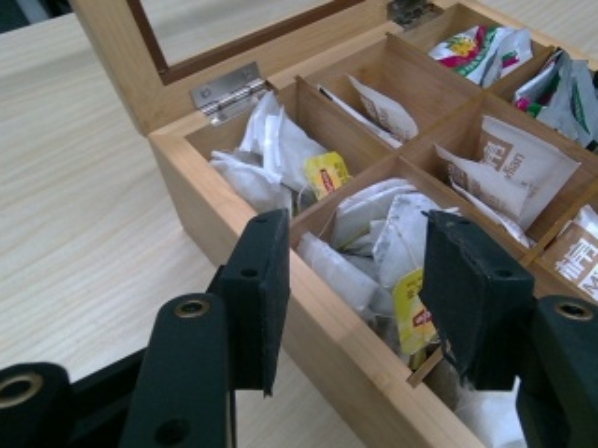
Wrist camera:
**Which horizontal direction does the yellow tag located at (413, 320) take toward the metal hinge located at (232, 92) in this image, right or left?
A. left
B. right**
A.

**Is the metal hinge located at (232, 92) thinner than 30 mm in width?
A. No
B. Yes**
B.

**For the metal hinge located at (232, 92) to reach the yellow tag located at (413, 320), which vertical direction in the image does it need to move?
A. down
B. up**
A.

